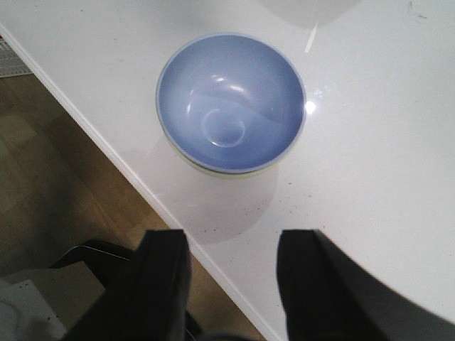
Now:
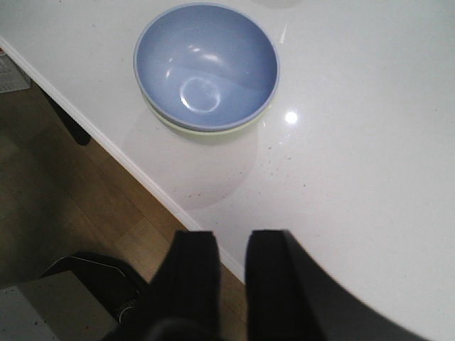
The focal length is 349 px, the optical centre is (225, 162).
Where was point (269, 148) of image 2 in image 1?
[290, 183]
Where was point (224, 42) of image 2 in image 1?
[250, 72]
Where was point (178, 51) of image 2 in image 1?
[202, 80]
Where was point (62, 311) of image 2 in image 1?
[73, 305]
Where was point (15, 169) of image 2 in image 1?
[33, 153]
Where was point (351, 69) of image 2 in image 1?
[380, 101]
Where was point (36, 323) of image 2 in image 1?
[48, 318]
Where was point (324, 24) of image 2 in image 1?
[355, 50]
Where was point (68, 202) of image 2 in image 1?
[83, 189]
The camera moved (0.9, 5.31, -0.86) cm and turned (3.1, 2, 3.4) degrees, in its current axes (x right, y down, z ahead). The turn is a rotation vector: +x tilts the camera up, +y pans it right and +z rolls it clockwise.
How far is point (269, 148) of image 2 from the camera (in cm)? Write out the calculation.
Match in image 1: (290, 183)
Lens distortion: small
With the camera's turn undone = (290, 183) rotated by (-3.1, -2, -3.4) degrees = (279, 198)
Disparity in y = 198 - 148 = 50 px
Pixels from centre = 198 - 162 = 36 px
Depth = (focal length * move down - pixels from centre * move ahead) / disparity = (349 * 5.31 - 36 * (-0.86)) / 50 = (1853.19 - (-30.96)) / 50 = 1884.15 / 50 = 37.7 cm
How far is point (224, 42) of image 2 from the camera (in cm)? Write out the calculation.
Match in image 1: (250, 72)
Lens distortion: small
With the camera's turn undone = (250, 72) rotated by (-3.1, -2, -3.4) degrees = (233, 91)
Disparity in y = 91 - 42 = 49 px
Pixels from centre = 91 - 162 = -71 px
Depth = (focal length * move down - pixels from centre * move ahead) / disparity = (349 * 5.31 - (-71) * (-0.86)) / 49 = (1853.19 - 61.06) / 49 = 1792.13 / 49 = 36.6 cm
